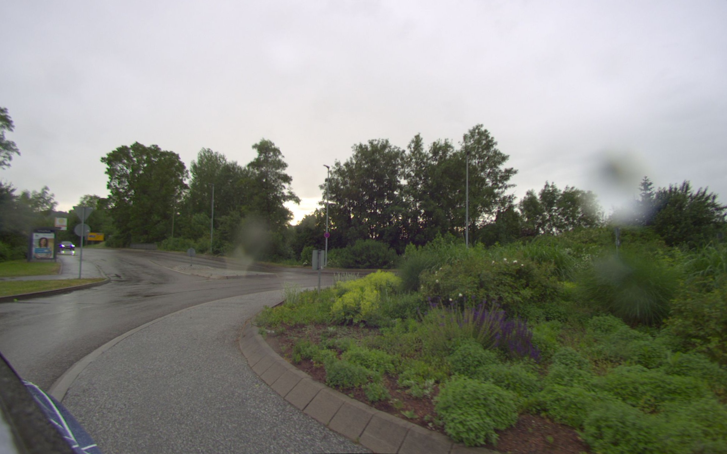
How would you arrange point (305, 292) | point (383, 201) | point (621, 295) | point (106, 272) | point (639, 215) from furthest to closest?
point (639, 215)
point (383, 201)
point (106, 272)
point (305, 292)
point (621, 295)

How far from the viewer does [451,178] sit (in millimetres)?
32463

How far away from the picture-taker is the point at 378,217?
32.4 meters

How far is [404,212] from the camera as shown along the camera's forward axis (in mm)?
29763

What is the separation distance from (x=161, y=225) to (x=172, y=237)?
26.2ft

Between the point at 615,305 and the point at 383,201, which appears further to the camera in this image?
the point at 383,201

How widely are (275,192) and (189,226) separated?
25.1 metres

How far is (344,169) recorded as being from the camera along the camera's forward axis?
38.0 metres

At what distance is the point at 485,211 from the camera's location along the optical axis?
114ft

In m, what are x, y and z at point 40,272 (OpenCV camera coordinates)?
(-19.34, 2.77, 23.00)

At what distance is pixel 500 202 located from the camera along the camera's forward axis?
29841mm

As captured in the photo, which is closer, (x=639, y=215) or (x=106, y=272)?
(x=106, y=272)

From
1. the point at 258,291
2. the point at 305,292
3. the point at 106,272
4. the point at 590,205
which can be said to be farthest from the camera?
the point at 590,205

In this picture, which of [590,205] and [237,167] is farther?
[237,167]

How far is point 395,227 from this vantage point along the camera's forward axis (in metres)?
30.7

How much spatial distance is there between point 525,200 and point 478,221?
1284cm

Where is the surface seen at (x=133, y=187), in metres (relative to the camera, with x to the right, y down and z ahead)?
(-40.64, -6.75, 68.24)

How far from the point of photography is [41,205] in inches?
1616

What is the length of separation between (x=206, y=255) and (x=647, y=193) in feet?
154

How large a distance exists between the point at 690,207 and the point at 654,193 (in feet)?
11.7

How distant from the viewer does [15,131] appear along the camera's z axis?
4218 centimetres

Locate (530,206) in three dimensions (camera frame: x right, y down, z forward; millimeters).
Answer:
(18893, -2012, 41363)

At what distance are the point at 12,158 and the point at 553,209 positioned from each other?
6162 cm
